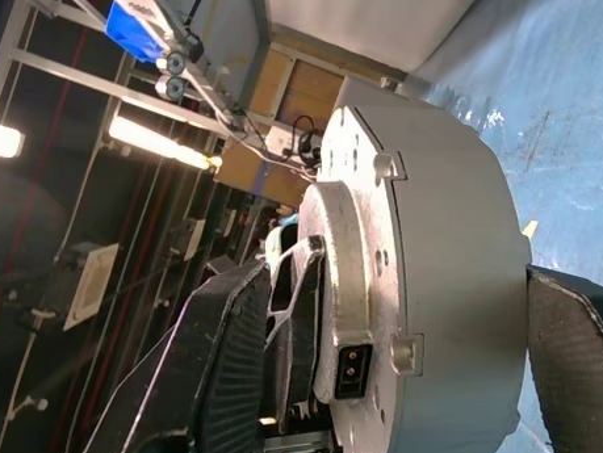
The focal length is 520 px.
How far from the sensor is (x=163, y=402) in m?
0.06

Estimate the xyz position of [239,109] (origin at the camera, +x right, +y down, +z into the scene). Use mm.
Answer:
(-123, -234, 1054)

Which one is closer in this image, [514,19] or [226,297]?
[226,297]

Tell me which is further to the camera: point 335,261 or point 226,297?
point 335,261

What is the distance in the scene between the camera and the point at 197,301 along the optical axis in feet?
0.26

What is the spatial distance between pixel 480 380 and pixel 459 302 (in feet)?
0.05

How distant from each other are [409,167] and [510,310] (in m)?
0.03

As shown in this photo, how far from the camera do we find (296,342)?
0.417 feet

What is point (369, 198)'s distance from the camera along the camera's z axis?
0.11 meters

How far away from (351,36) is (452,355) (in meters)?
1.08

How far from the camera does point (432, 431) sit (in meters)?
0.10

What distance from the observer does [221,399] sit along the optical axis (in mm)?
69

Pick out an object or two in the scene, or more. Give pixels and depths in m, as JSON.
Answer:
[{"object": "housing", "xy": [423, 297], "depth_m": 0.090}]

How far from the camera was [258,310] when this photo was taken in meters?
0.09

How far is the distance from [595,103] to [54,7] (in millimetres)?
1083

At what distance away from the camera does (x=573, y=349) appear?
75 millimetres

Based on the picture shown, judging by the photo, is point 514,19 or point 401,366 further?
point 514,19

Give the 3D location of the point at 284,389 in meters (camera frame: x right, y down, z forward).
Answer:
(-0.004, 0.043, 0.136)
